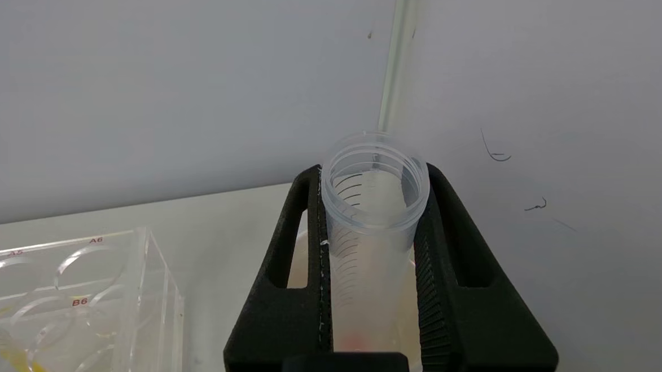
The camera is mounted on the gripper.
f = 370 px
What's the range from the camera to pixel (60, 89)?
25 centimeters

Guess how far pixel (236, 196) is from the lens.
32 centimeters

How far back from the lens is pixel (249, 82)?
28 centimeters

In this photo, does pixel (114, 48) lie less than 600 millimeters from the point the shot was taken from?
yes

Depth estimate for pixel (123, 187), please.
31 centimeters

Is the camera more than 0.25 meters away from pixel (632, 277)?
no

